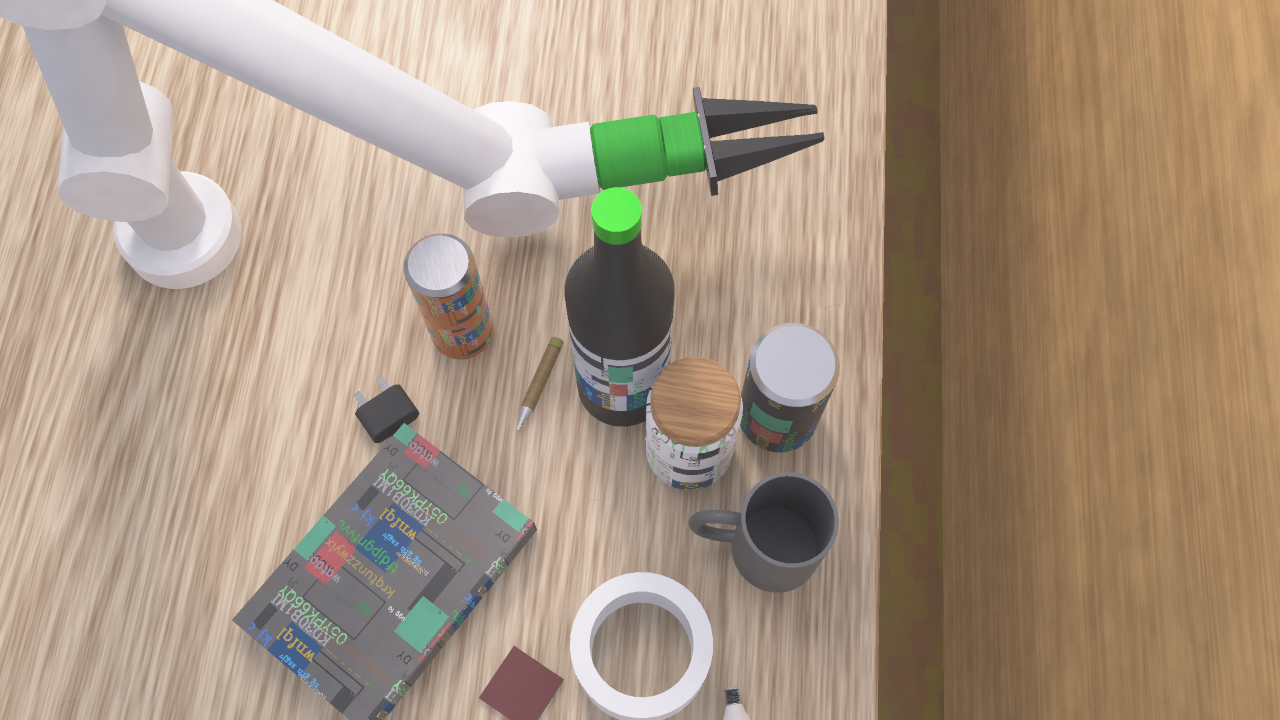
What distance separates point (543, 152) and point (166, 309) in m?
0.360

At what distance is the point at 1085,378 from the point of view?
123.3 centimetres

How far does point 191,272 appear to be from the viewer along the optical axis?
39.36 inches

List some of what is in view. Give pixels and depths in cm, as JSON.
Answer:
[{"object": "charger", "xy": [385, 411], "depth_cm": 96.2}, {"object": "jar", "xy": [692, 422], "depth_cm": 84.7}]

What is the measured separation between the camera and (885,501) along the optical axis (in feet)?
5.979

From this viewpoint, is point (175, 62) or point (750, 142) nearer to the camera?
point (750, 142)

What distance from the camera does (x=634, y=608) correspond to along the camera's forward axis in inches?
36.43

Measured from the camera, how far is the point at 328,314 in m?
1.016

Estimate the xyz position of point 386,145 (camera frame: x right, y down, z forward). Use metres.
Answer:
(-0.185, -0.156, 0.868)

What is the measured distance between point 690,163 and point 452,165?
0.187 meters

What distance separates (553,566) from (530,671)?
0.082m

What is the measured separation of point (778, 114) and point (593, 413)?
0.285 metres

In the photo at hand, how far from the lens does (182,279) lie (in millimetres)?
1005

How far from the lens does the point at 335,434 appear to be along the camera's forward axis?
977 mm

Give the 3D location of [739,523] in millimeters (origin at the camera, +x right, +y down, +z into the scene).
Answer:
(72, 119, 867)

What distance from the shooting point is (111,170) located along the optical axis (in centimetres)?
85.8

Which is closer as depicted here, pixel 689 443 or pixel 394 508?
pixel 689 443

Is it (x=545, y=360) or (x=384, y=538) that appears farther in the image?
(x=545, y=360)
